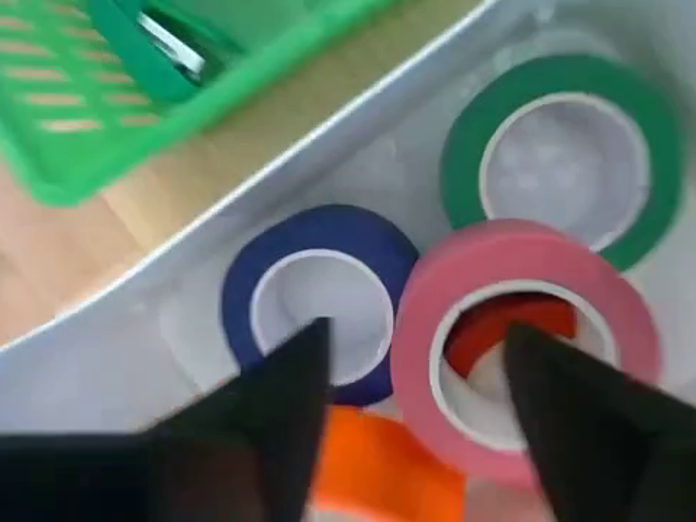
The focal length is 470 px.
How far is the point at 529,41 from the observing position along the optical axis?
12.9cm

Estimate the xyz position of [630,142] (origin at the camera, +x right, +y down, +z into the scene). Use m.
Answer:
(0.069, -0.029, 0.110)

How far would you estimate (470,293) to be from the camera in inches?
4.01

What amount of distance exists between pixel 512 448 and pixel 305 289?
0.070 metres

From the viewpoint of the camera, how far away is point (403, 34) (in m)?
0.140

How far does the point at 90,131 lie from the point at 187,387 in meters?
0.101

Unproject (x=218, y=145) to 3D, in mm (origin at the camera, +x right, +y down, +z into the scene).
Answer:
(-42, -38, 158)

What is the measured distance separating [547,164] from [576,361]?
0.063m

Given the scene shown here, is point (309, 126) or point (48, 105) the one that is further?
point (309, 126)

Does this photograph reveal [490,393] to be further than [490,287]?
Yes

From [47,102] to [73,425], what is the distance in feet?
0.435

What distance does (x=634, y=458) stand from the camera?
58mm

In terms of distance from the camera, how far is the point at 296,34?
8.9 centimetres

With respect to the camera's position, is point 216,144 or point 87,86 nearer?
point 87,86

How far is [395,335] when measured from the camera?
10.8 cm

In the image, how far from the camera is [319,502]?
125mm

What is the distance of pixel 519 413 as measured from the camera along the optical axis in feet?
0.305
